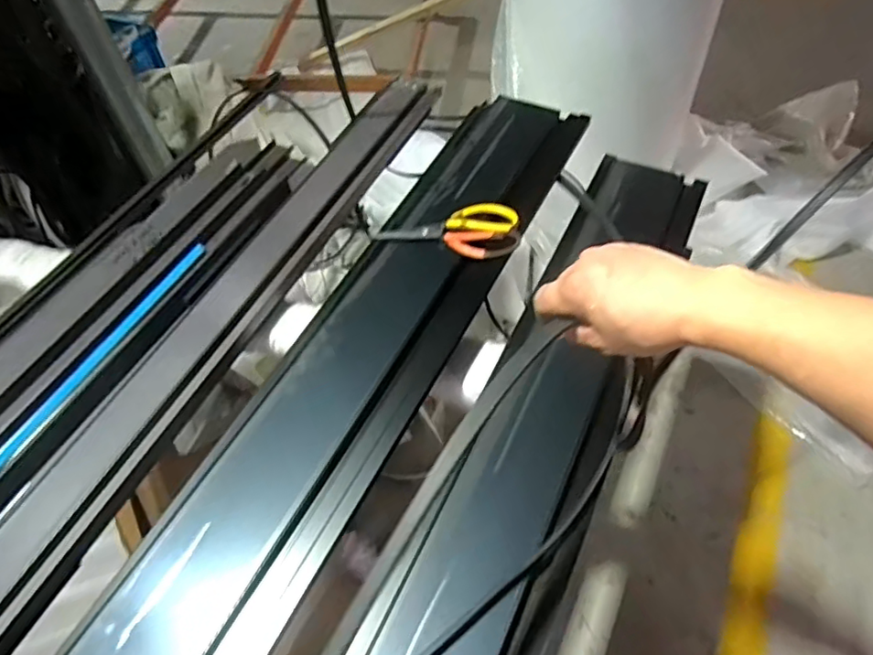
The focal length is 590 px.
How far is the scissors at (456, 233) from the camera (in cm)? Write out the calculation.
Opposite edges: (372, 239), (519, 225)
True size across the line of sight ~ 20.6 cm
Size in the image = sqrt((519 - 372)**2 + (239 - 225)**2) = 148 px
Distance = focal length * true size / size in the image = 590 * 20.6 / 148 = 82.1 cm
